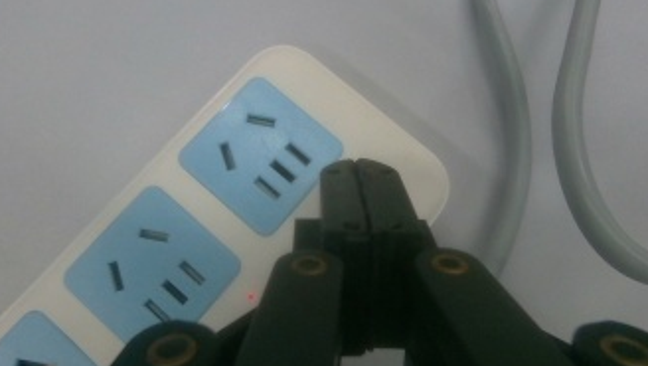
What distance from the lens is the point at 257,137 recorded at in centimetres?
12.0

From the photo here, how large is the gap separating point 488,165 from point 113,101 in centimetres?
13.5

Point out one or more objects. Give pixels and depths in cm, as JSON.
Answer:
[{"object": "end socket panel", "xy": [259, 155], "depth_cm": 11.9}]

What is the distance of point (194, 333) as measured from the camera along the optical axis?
61 millimetres

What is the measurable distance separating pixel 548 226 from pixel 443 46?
76 mm

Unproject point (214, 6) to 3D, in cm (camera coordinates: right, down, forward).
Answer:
(-4.1, -6.6, 15.7)

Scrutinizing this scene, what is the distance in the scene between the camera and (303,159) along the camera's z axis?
0.120 meters

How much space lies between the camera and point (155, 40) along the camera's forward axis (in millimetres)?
153

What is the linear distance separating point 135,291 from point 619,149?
171 mm

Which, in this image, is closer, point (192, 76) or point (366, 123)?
point (366, 123)

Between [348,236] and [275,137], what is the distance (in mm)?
49

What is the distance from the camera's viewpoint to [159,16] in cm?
15.4

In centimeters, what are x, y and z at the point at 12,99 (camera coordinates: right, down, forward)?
(-10.8, -2.9, 14.5)

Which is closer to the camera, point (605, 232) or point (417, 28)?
point (605, 232)

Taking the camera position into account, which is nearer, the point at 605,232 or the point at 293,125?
the point at 605,232

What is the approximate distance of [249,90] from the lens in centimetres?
12.2

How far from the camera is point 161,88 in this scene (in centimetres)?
15.0

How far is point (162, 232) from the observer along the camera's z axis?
11.3 cm
